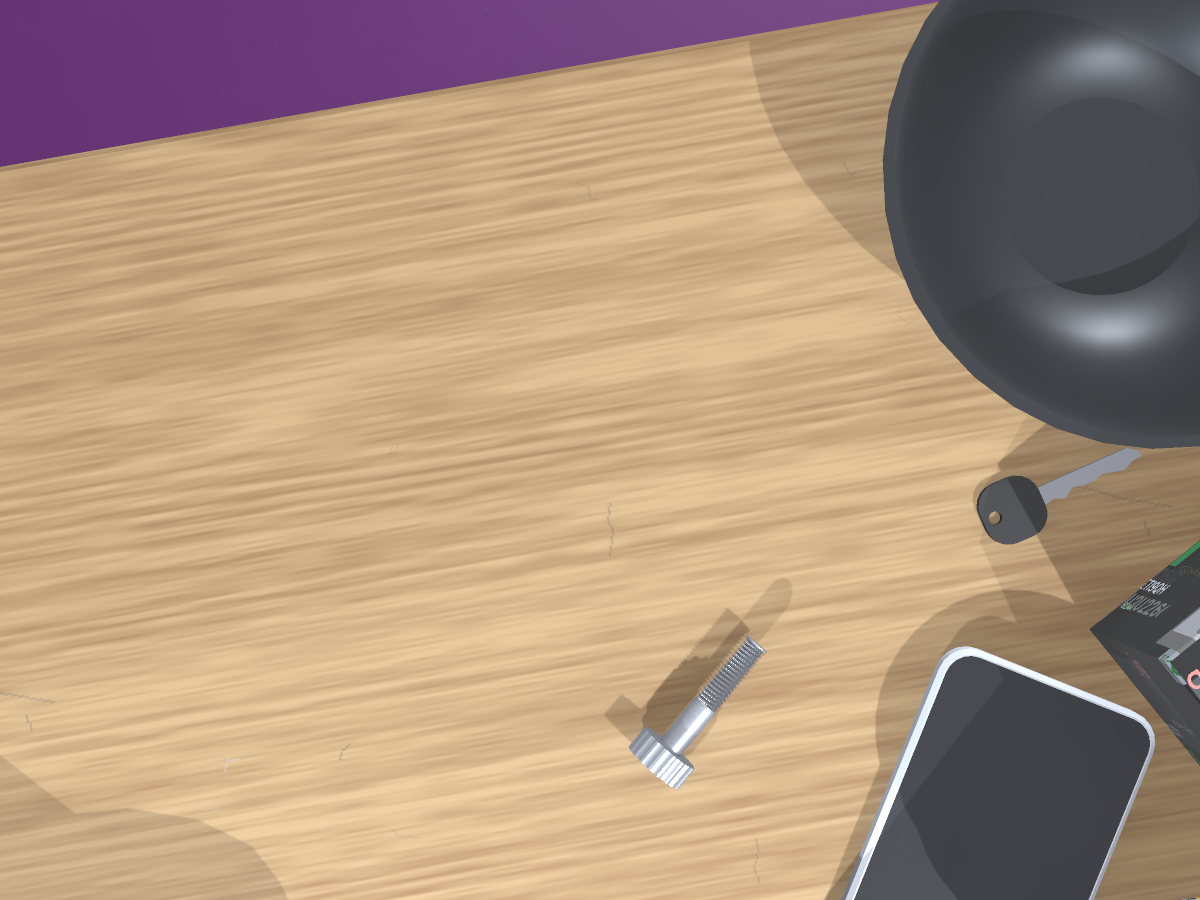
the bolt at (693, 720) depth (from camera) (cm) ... 50.8
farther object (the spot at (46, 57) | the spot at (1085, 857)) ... spot at (46, 57)
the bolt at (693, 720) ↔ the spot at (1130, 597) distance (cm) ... 13.7
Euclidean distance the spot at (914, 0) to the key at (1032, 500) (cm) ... 80.8
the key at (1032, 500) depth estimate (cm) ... 51.7
